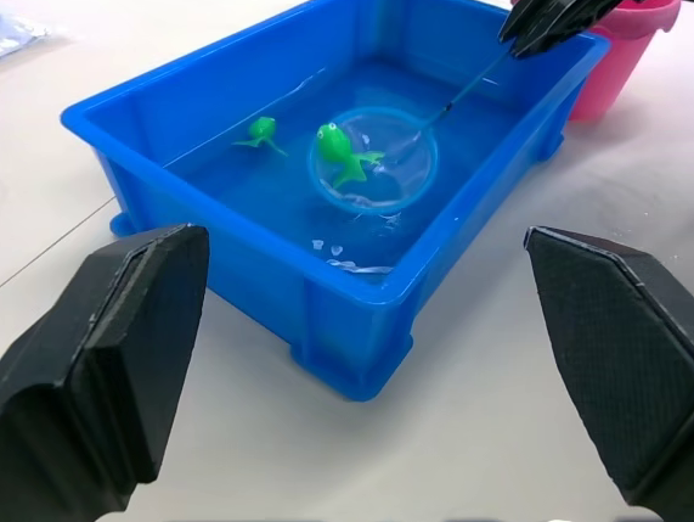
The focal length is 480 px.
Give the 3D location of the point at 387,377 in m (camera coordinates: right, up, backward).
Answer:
(0.018, -0.055, -0.223)

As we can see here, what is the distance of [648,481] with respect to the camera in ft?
0.21

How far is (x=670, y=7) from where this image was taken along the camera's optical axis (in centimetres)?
32.2

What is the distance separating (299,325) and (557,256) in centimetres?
14.8

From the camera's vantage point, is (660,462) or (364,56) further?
(364,56)

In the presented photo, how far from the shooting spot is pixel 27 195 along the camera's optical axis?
29.9 centimetres

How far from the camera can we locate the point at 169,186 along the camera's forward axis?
0.20 m

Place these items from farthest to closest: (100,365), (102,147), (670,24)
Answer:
(670,24) > (102,147) > (100,365)

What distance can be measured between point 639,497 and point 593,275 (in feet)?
0.11

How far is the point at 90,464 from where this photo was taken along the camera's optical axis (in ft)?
0.20

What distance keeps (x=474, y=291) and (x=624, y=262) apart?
197 millimetres

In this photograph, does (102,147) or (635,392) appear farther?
(102,147)

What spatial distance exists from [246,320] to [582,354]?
19.1 cm

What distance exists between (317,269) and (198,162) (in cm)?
16.4

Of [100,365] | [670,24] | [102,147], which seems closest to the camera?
[100,365]

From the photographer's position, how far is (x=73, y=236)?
0.904 feet

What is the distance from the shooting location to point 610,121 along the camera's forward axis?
400mm

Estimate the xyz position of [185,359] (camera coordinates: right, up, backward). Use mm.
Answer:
(-28, -17, -81)

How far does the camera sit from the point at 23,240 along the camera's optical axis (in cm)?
27.5

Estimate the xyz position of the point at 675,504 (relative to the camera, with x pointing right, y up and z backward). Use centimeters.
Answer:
(4.3, -3.2, -6.2)

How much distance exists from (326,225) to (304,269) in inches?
4.01

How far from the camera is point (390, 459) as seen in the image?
202 mm
